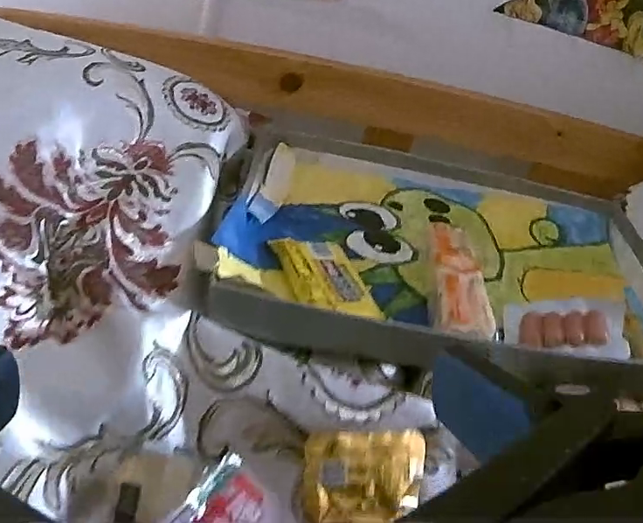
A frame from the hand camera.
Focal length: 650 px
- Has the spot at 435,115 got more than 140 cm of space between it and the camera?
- no
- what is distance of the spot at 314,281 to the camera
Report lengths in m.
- 0.433 m
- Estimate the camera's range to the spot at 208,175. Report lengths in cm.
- 46.6 cm
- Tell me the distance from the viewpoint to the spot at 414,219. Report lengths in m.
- 0.559 m
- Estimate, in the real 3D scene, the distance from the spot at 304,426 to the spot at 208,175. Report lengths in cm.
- 21.8 cm
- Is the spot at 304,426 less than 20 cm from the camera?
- no
